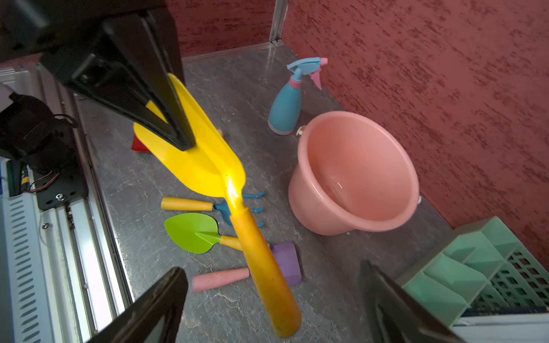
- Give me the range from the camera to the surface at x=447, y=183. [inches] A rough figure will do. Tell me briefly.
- The depth of the surface at x=447, y=183 is 20 inches.
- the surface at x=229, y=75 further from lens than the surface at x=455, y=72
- yes
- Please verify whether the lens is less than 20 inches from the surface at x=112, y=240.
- yes
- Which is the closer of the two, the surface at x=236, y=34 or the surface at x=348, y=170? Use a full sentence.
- Checking the surface at x=236, y=34 against the surface at x=348, y=170, the one with less depth is the surface at x=348, y=170.
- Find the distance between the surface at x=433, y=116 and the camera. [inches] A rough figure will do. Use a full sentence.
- Looking through the camera, the surface at x=433, y=116 is about 19 inches away.
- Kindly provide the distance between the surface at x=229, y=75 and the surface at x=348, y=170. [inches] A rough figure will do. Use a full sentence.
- The surface at x=229, y=75 and the surface at x=348, y=170 sit about 19 inches from each other.
